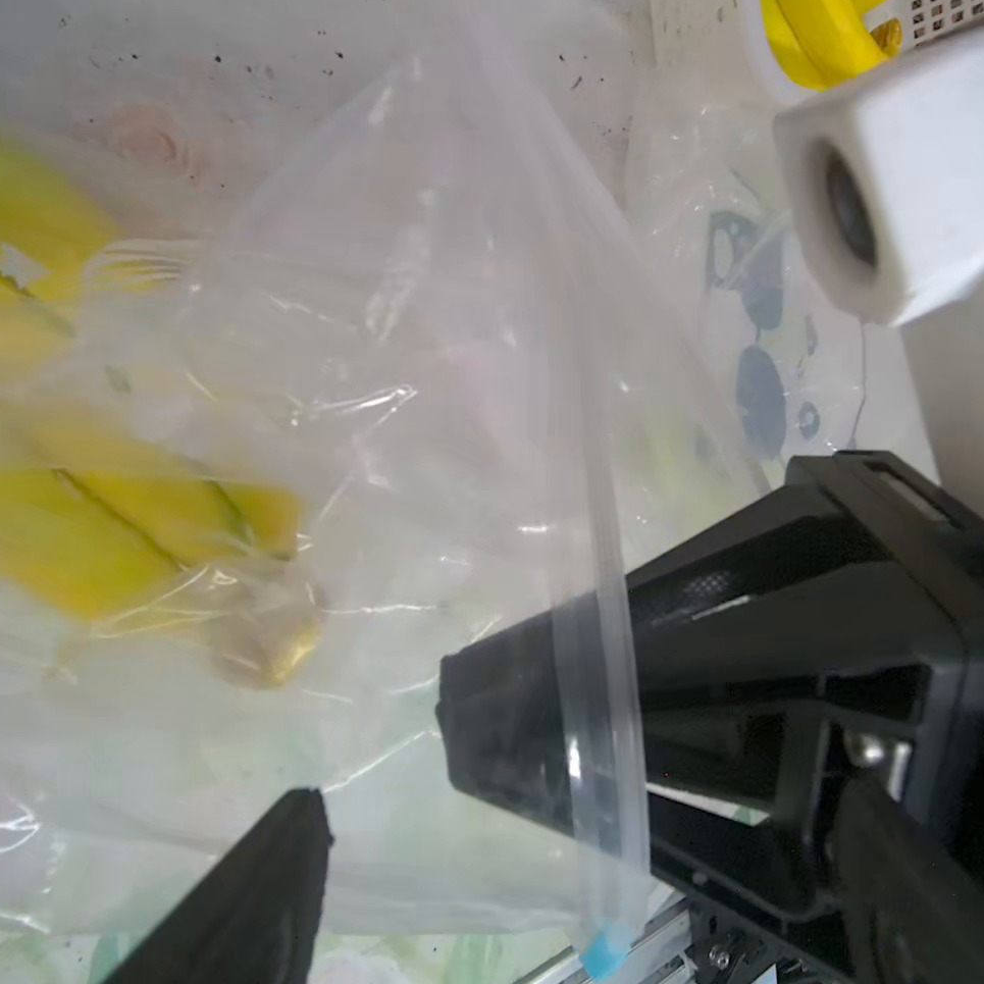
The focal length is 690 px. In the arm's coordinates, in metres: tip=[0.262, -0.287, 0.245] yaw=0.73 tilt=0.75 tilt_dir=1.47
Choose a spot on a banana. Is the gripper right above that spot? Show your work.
Banana: pixel (56, 529)
Going straight down, the gripper lands at: (480, 742)
Offset right in the image ≈ -0.072 m
Offset up in the image ≈ 0.023 m
Image right, in the arm's axes = (cos(yaw), sin(yaw)) = (cos(0.73), sin(0.73)) = (0.745, 0.667)
Image up, in the arm's axes = (-sin(yaw), cos(yaw)) = (-0.667, 0.745)
Move = offset right × image right + offset up × image up = -0.072 × (0.745, 0.667) + 0.023 × (-0.667, 0.745) = (-0.069, -0.031) m
Goal = tip + move = (0.262, -0.287) + (-0.069, -0.031) = (0.193, -0.318) m
Distance to move = √((-0.069)² + (-0.031)²) = 0.076 m
Lined up (within 0.02 m)? 0.076 ≥ 0.02, so no
